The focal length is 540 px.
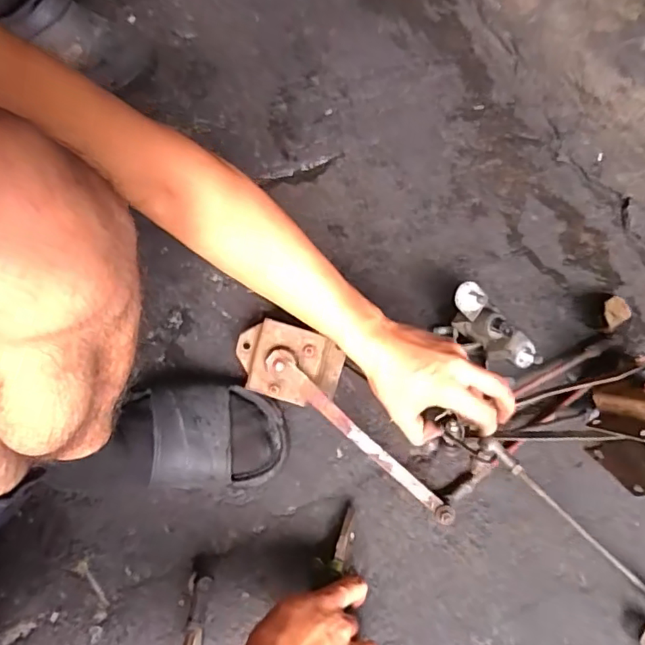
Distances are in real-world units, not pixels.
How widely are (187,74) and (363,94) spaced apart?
272 millimetres

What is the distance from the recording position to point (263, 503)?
0.584 meters

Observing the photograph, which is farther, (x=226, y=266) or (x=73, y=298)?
(x=226, y=266)

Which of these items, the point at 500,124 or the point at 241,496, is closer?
the point at 241,496

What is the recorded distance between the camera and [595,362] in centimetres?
62.4

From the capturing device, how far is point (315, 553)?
0.564m

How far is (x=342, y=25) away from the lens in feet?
2.764

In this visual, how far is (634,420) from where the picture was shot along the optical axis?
522 mm

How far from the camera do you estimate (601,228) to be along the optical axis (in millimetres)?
715

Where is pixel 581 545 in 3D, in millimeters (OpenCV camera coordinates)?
(270, 231, 570)

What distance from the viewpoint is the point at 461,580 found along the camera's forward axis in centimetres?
55.6

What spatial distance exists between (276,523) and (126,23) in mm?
770

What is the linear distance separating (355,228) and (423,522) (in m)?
0.363

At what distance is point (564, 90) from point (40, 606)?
2.977ft

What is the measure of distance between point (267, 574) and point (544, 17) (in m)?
0.859

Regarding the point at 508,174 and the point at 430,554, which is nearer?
the point at 430,554

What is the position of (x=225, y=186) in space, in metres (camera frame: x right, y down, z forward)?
(-0.075, -0.106, 0.411)

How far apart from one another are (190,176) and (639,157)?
621mm

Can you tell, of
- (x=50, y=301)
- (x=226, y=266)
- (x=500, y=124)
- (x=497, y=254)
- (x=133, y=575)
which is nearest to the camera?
(x=50, y=301)

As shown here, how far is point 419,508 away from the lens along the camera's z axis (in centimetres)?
58.1

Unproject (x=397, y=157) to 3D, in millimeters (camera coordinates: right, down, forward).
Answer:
(105, -233, 746)

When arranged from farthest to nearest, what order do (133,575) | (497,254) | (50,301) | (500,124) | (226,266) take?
(500,124) > (497,254) > (133,575) > (226,266) > (50,301)

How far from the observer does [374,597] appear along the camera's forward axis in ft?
1.816
